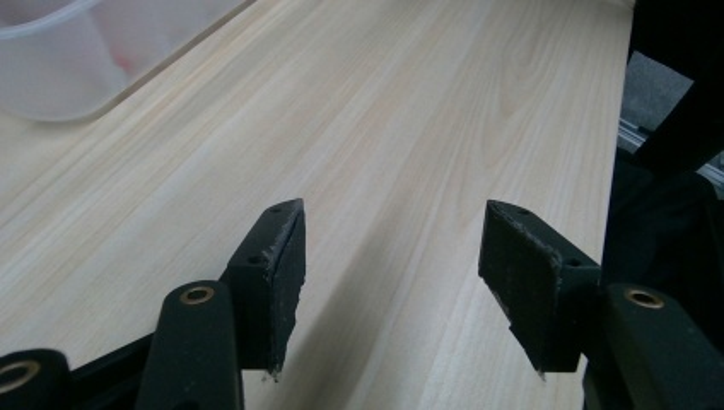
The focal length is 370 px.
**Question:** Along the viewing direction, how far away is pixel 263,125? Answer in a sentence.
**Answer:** I'd estimate 17.5 centimetres.

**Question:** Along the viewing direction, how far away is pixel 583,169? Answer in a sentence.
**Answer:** I'd estimate 20.5 centimetres.

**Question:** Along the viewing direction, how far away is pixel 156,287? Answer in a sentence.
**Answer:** I'd estimate 13.2 centimetres.

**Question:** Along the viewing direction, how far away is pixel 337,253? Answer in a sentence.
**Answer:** I'd estimate 15.2 centimetres.

